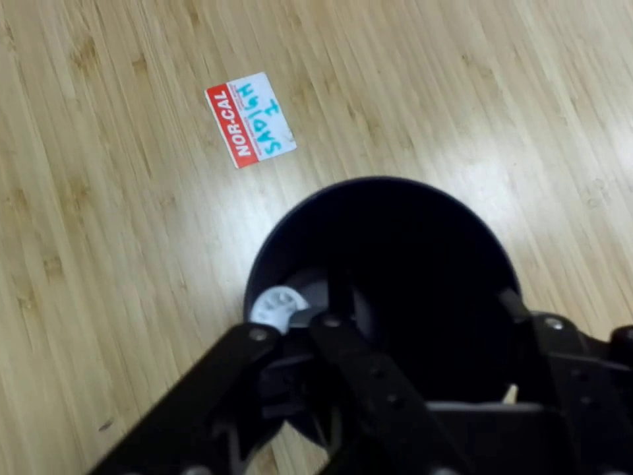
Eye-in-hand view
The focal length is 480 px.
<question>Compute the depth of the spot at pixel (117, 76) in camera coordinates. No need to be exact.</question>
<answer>Approximately 0.27 m.</answer>
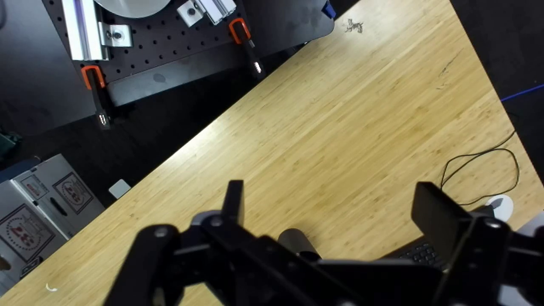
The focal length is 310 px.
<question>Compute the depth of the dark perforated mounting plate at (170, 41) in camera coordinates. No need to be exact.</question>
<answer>Approximately 0.53 m.</answer>
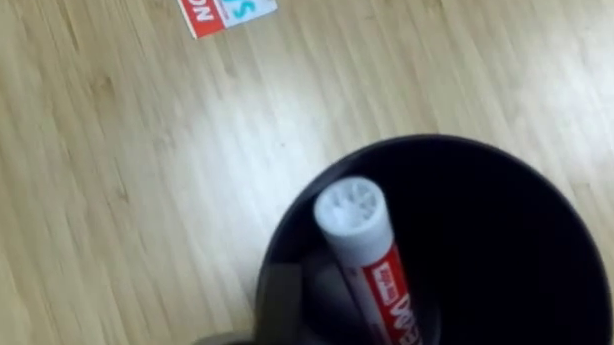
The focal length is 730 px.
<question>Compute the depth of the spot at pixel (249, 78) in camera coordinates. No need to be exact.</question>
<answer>Approximately 0.30 m.</answer>
